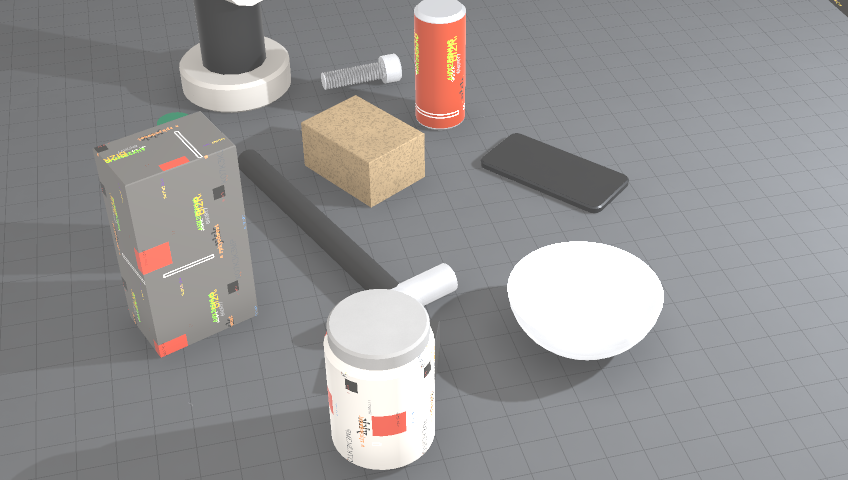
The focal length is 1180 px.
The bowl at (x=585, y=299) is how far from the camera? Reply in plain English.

The depth at the bowl at (x=585, y=299) is 103 cm.

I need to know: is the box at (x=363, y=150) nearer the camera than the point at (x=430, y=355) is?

No.

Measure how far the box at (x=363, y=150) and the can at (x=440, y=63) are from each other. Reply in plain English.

The direct distance between the box at (x=363, y=150) and the can at (x=440, y=63) works out to 14 cm.

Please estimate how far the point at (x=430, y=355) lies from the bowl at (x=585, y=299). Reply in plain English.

Going straight from the point at (x=430, y=355) to the bowl at (x=585, y=299) covers 23 cm.

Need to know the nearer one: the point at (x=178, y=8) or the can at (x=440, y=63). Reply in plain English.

Of the point at (x=178, y=8) and the can at (x=440, y=63), the one in front from the camera's view is the can at (x=440, y=63).

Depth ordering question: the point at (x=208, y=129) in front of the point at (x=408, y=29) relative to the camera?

Yes.

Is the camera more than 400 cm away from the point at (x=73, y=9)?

No.

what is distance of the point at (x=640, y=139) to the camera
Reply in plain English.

The depth of the point at (x=640, y=139) is 124 cm.

